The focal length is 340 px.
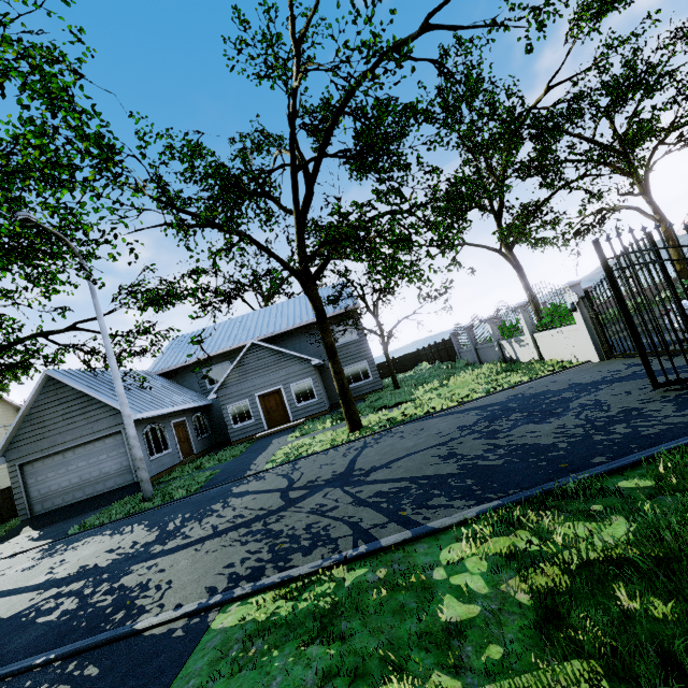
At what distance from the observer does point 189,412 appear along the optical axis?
69.9ft

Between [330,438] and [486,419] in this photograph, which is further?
[330,438]

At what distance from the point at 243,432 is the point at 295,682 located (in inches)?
753

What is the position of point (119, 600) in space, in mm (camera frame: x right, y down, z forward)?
(-3286, 3759, 5043)

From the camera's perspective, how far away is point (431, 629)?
2.58 metres

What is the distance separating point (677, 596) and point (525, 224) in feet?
81.8

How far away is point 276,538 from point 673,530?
4.79 metres

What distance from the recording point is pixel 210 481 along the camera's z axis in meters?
12.2

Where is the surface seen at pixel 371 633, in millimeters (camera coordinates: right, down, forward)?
(216, 2281, 2709)

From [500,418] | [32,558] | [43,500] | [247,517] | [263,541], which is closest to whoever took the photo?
[263,541]

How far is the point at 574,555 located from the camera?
2684 mm

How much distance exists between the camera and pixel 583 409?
6.61m

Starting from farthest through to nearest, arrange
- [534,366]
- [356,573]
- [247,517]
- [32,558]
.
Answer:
[534,366], [32,558], [247,517], [356,573]

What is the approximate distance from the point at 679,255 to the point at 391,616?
30651 mm

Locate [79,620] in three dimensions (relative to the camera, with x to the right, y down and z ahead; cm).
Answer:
(-373, 389, 484)

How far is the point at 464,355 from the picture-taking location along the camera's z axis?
74.8 ft

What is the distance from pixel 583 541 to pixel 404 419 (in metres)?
8.71

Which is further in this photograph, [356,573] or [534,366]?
[534,366]

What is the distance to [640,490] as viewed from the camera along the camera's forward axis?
351 cm

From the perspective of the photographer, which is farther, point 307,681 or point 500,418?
point 500,418

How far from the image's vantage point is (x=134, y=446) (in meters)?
12.5

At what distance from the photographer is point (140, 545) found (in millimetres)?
7402

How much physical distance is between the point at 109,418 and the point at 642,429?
18745mm
